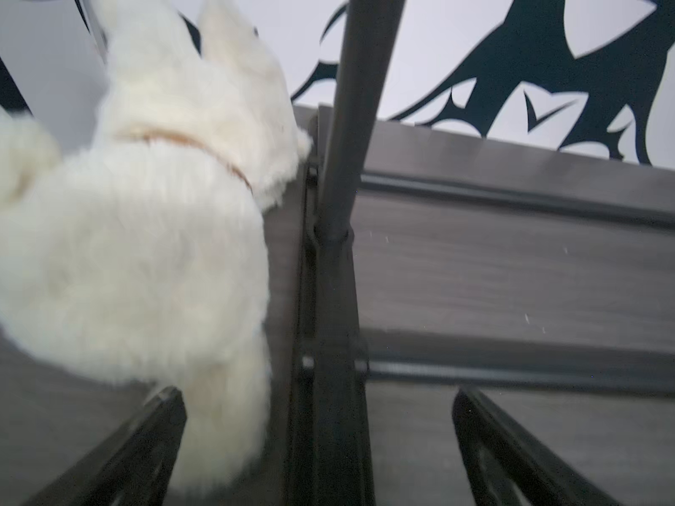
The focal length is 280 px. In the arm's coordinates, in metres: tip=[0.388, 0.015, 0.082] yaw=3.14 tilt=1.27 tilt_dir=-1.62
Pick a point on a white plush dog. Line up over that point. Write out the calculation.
White plush dog: at (120, 240)
Where the gripper would land: (304, 429)
Error right in the picture: about -0.072 m
Error up in the picture: about 0.039 m
Picture right, in the arm's axes = (cos(yaw), sin(yaw)) = (cos(3.14), sin(3.14)) = (-1.000, 0.002)
Picture up, in the arm's axes = (-sin(yaw), cos(yaw)) = (-0.002, -1.000)
Move = error right * picture right + error up * picture up = -0.072 * (-1.000, 0.002) + 0.039 * (-0.002, -1.000) = (0.072, -0.039) m
Target = tip + move = (0.388, 0.015) + (0.072, -0.039) = (0.460, -0.024) m
Distance to move = sqrt(0.072^2 + (-0.039)^2) = 0.082 m
Lined up before the move (within 0.02 m)? 0.082 >= 0.02, so no
